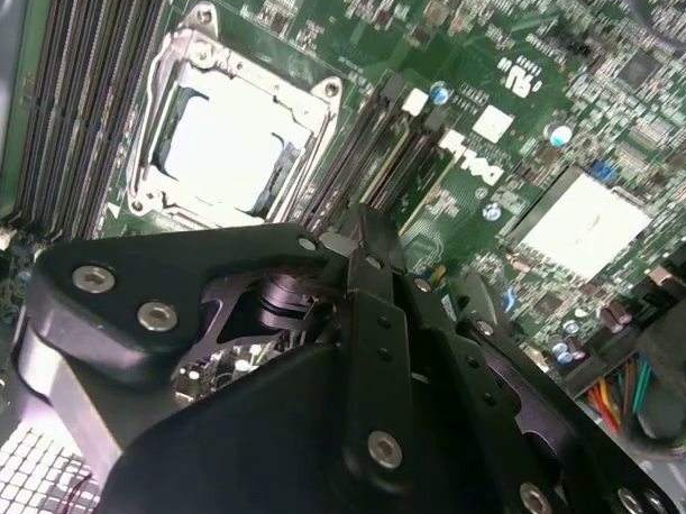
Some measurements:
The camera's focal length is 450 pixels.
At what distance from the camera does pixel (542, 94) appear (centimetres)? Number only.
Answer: 18.2
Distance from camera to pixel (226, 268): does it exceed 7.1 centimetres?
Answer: yep
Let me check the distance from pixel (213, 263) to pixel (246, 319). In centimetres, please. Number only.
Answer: 2.2
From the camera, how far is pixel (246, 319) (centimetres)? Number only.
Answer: 10.7
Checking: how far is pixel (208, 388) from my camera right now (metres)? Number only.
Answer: 0.271
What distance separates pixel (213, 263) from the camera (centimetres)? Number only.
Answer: 9.1
